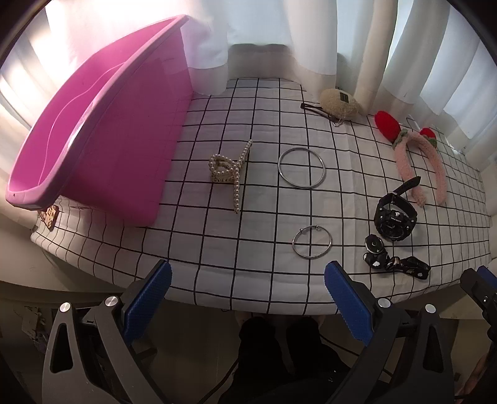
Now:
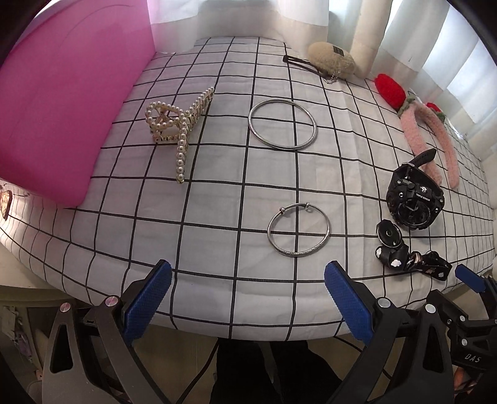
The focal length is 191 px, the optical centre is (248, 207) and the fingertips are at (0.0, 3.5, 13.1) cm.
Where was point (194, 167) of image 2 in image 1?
[243, 201]
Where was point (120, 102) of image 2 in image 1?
[174, 142]
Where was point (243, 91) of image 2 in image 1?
[272, 140]
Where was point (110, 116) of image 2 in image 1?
[168, 155]
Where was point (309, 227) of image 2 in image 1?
[318, 240]
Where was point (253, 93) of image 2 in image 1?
[279, 142]
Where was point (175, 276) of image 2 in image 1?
[233, 272]
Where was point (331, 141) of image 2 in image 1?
[335, 179]
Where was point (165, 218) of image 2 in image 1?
[226, 235]
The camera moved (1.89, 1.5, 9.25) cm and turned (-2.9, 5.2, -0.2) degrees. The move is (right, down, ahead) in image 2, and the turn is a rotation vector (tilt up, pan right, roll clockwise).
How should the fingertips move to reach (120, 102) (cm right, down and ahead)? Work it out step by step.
Same point in image 1: (174, 142)
Lens distortion: too large to triangulate
Depth ≈ 18.0 cm
Right of the camera ≈ -16.9 cm
Down from the camera ≈ -13.8 cm
Offset = (right, down, depth) - fingertips = (-16.9, -13.8, 18.0) - (0.0, 3.5, 13.1) = (-16.9, -17.3, 4.9) cm
Between the fingers? no
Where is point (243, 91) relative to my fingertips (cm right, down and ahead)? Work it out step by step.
Same point in image 1: (272, 140)
Lens distortion: too large to triangulate
Depth ≈ 19.6 cm
Right of the camera ≈ -0.6 cm
Down from the camera ≈ -13.8 cm
Offset = (right, down, depth) - fingertips = (-0.6, -13.8, 19.6) - (0.0, 3.5, 13.1) = (-0.6, -17.3, 6.5) cm
Between the fingers? no
